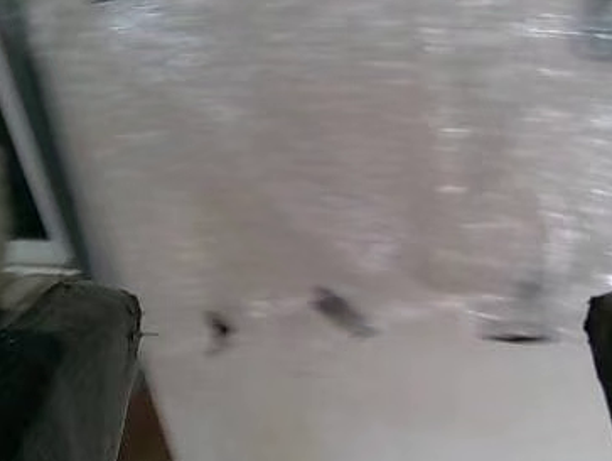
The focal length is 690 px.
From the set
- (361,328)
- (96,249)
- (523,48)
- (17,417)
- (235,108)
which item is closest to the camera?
(17,417)

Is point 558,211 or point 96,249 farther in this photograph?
point 96,249

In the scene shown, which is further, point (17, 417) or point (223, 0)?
point (223, 0)

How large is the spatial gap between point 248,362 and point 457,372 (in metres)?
0.164

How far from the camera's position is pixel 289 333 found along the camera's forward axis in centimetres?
49.8

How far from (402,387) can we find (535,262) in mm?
155

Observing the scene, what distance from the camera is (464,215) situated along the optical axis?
398 mm

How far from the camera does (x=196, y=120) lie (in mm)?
423

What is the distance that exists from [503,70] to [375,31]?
6.9 cm

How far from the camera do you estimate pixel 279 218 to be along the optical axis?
440 millimetres

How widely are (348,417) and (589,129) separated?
30.5 cm

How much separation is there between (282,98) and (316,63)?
30mm

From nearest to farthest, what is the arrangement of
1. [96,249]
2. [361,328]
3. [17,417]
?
[17,417] < [361,328] < [96,249]

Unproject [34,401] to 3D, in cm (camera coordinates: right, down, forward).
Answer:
(-2.6, 1.7, 6.6)

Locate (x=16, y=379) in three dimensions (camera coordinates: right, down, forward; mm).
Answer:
(-29, 15, 68)

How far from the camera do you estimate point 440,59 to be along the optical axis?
0.356 metres

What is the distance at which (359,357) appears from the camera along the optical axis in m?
0.493

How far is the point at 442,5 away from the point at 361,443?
36.8 cm

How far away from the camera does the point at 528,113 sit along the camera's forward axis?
35.8cm

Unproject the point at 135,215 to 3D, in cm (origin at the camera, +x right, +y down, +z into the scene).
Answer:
(-12.1, -1.0, 49.1)

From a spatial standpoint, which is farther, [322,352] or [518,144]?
[322,352]

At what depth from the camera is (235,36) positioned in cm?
38.6

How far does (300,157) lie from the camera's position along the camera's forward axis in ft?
1.351
